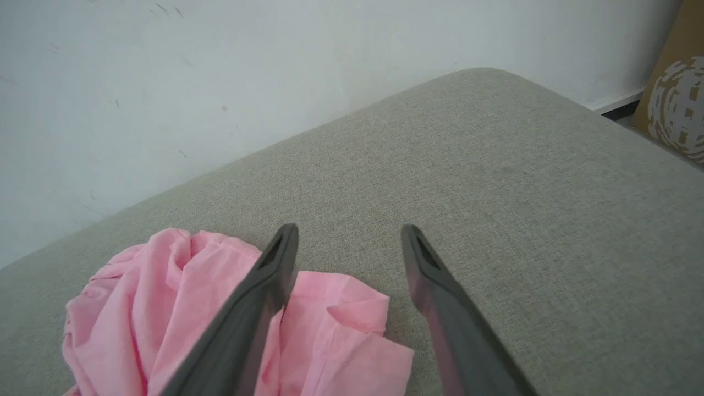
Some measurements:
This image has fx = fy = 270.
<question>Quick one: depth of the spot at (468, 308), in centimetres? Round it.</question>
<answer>That's 7 centimetres.</answer>
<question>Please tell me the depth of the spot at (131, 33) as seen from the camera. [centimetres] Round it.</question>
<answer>About 38 centimetres.</answer>
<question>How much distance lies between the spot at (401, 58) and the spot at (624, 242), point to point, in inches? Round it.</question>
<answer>The distance is about 17 inches.</answer>
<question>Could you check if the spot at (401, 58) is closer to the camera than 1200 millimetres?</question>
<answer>Yep</answer>
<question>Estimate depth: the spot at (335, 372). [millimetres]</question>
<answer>Roughly 129 millimetres.</answer>
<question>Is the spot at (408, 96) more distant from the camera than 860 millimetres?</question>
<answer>Nope</answer>
